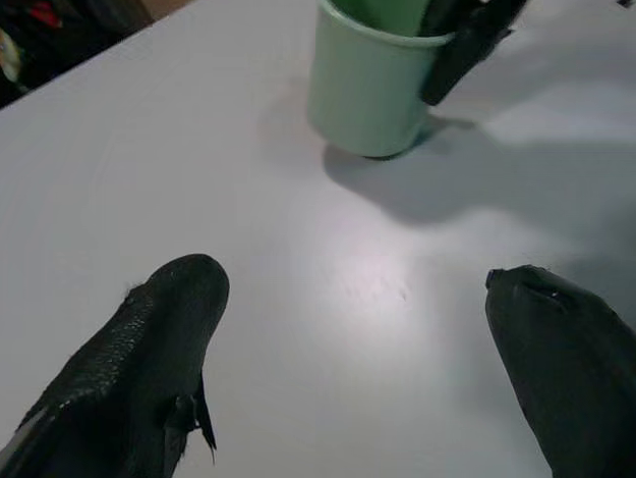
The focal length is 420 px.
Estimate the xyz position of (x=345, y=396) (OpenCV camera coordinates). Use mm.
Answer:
(12, 73, 191)

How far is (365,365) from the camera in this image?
0.197 meters

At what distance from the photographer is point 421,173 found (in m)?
0.246

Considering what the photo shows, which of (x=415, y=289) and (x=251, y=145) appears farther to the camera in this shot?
(x=251, y=145)

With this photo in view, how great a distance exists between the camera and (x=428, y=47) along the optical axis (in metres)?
0.191

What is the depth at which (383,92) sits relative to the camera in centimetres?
21.6

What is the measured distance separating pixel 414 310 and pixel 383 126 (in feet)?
0.344

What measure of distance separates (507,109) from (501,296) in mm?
196

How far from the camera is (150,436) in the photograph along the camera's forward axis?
6.3 centimetres

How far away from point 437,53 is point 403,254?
0.330 feet

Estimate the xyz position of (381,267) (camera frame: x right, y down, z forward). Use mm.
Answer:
(34, 15, 224)

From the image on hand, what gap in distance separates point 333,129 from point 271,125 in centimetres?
6.9

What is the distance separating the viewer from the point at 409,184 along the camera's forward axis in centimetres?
24.5

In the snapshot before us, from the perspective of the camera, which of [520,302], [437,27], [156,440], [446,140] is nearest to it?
[156,440]

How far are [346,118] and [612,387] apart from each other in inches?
7.92

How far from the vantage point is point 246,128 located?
1.007ft

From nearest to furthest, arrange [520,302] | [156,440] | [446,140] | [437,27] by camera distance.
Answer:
[156,440]
[520,302]
[437,27]
[446,140]

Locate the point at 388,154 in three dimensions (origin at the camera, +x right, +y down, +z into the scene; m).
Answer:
(0.043, -0.053, 0.259)

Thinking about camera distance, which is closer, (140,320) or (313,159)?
(140,320)

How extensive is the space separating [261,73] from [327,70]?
135 millimetres

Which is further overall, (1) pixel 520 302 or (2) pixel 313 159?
(2) pixel 313 159

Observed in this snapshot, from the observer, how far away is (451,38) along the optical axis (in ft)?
0.621

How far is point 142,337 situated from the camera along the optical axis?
0.215ft
